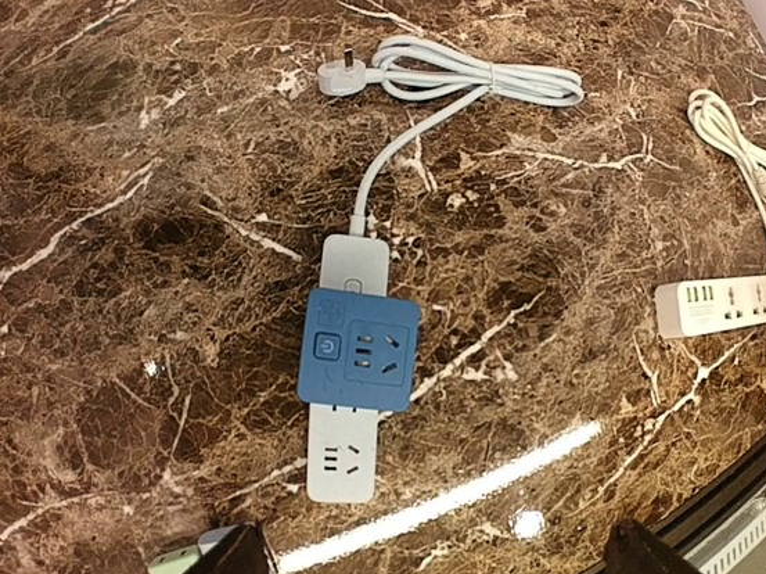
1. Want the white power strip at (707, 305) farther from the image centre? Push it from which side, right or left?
left
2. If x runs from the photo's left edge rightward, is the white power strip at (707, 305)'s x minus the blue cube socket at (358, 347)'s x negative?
no
